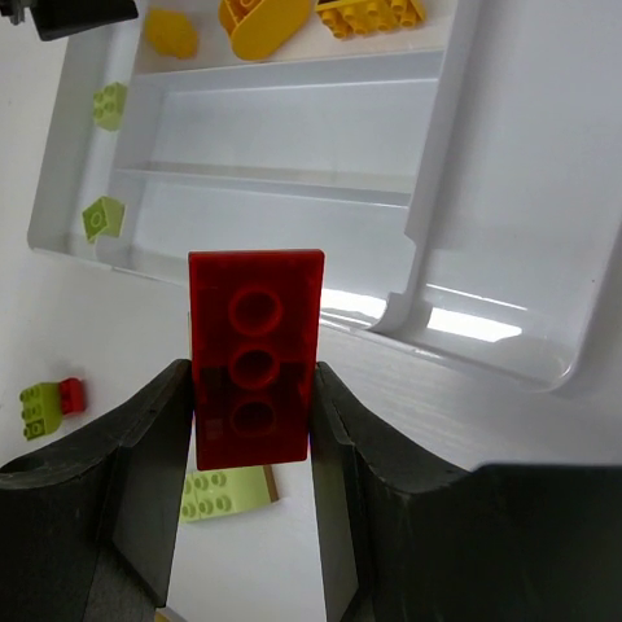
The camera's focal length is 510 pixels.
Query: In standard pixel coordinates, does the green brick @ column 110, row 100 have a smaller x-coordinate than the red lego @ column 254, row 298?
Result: Yes
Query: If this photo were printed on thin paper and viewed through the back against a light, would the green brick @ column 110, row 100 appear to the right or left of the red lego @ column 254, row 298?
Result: Right
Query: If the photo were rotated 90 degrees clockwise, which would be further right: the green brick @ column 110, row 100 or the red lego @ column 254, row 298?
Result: The green brick
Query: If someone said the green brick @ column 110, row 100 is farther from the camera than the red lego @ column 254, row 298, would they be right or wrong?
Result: Right
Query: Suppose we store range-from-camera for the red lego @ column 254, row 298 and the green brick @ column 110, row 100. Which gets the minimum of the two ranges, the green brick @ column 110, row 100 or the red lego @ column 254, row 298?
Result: The red lego
